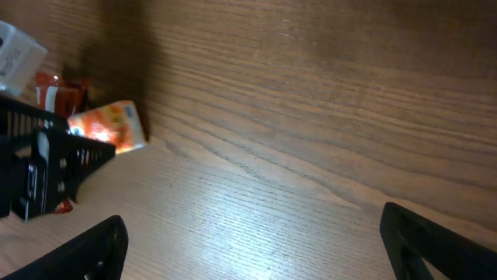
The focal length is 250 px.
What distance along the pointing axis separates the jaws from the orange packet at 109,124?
Approx. 171 mm.
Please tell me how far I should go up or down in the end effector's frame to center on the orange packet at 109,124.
23 mm down.
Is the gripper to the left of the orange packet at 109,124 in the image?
nope
